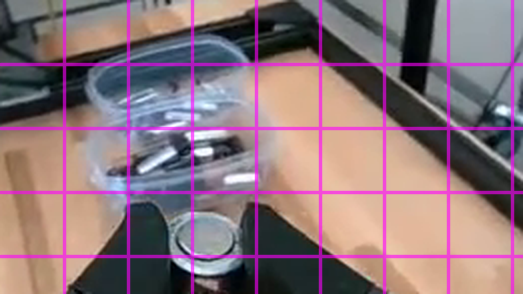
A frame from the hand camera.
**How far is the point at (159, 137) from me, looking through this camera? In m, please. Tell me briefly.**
It's 0.558 m away.

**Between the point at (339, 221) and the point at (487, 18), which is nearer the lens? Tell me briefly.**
Closer: the point at (339, 221)

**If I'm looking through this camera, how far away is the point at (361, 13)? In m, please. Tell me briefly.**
About 2.678 m from the camera.

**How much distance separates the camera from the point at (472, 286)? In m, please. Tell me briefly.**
That's 0.450 m.

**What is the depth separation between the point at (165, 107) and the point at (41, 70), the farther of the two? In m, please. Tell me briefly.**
0.089 m more distance.

